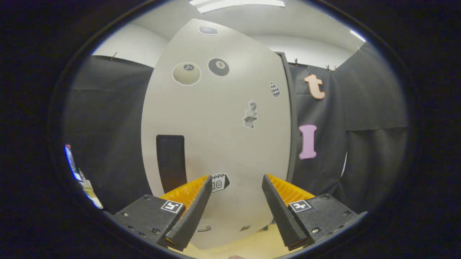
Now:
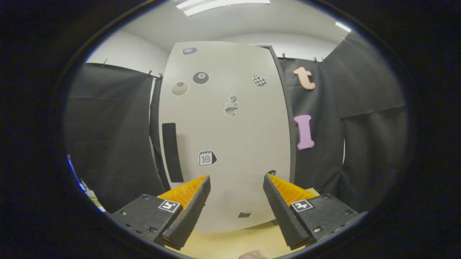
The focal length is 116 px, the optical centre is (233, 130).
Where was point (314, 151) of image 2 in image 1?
[314, 162]
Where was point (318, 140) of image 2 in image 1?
[321, 151]
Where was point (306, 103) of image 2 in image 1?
[313, 113]
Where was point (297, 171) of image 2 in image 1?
[294, 180]
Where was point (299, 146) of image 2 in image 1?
[301, 156]
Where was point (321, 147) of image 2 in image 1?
[323, 158]
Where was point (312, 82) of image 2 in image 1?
[322, 91]
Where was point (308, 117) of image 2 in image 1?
[313, 127]
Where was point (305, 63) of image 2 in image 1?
[317, 71]
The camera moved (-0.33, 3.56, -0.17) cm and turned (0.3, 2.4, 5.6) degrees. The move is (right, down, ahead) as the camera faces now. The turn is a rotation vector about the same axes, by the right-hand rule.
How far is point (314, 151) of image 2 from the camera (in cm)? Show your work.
Same point in image 1: (314, 162)
Lens distortion: too large to triangulate
Depth ≈ 73.8 cm
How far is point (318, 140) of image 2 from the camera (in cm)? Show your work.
Same point in image 1: (321, 151)
Lens distortion: too large to triangulate
Depth ≈ 72.8 cm
